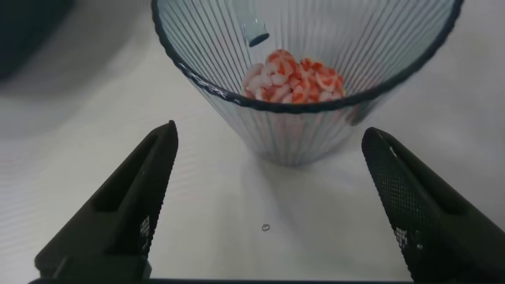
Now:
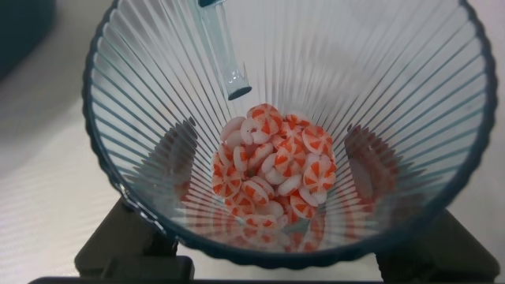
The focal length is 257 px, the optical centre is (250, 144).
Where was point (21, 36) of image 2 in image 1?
out of view
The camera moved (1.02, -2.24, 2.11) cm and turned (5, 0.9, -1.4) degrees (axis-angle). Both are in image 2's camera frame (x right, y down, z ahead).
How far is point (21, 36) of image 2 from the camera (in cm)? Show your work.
In image 1: out of view, so can't triangulate
Depth ≈ 19.1 cm
